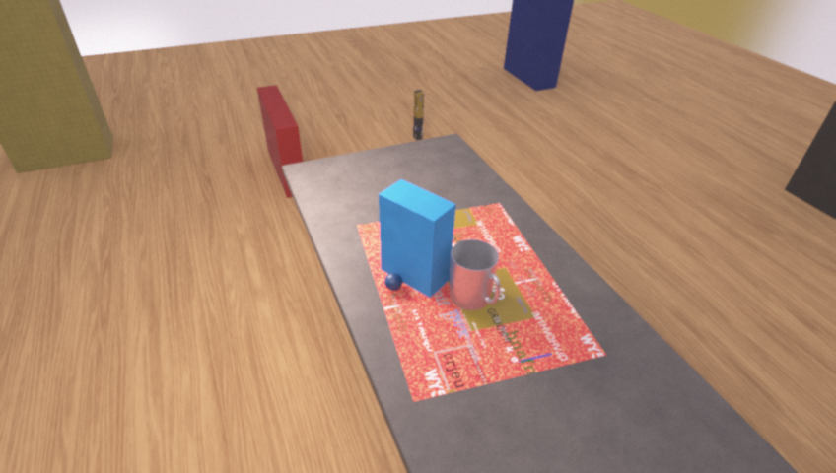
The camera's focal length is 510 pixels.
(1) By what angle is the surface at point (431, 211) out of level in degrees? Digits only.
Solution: 0
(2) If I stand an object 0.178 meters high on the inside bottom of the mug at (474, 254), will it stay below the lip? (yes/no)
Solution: No.
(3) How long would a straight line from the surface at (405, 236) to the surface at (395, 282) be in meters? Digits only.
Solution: 0.111
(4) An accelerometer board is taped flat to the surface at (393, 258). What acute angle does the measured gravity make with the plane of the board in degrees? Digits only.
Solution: 0
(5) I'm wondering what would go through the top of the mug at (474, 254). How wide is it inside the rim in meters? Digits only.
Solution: 0.094
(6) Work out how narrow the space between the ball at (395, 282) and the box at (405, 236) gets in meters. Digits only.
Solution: 0.007
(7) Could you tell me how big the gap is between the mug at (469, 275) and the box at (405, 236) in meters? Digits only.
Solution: 0.012
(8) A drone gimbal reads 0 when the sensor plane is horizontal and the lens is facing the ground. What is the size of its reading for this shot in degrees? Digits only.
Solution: 51
